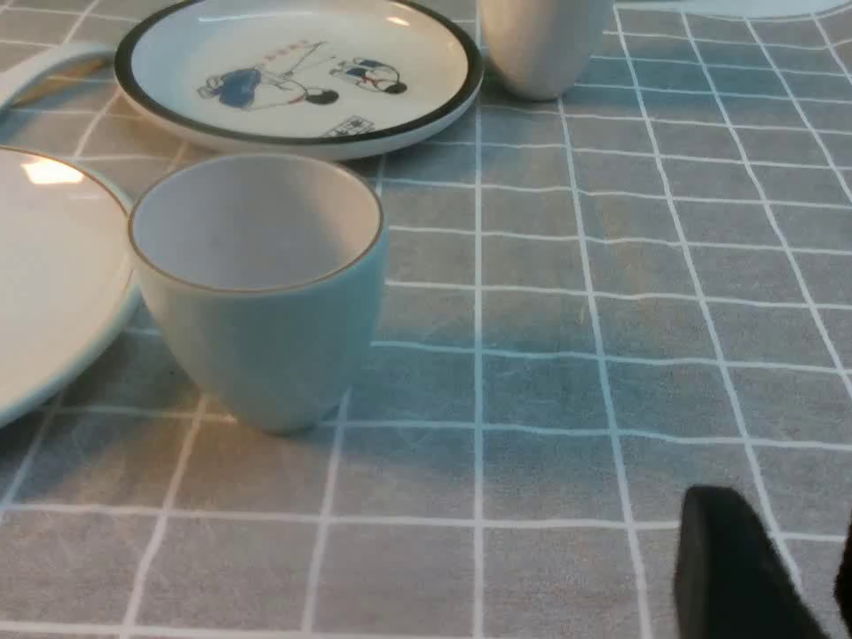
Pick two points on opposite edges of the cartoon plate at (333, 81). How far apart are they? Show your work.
Real size ≈ 17.8 cm
Edge pixels: (119, 79), (481, 79)
Size in pixels = 481 − 119 = 362 px
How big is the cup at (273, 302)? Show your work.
Real size ≈ 9.0 cm
Edge pixels: (237, 155), (305, 426)
Size in pixels = √((305 − 237)² + (426 − 155)²) = 279 px
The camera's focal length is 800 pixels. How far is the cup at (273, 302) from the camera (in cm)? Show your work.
Depth = focal length × real size ÷ size in pixels = 800 × 9.0 ÷ 279 = 25.8 cm
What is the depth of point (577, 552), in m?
0.250
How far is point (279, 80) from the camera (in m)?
0.436
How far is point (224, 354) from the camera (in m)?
0.229
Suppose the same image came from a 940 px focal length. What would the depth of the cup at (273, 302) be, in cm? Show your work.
Depth = focal length × real size ÷ size in pixels = 940 × 9.0 ÷ 279 = 30.3 cm
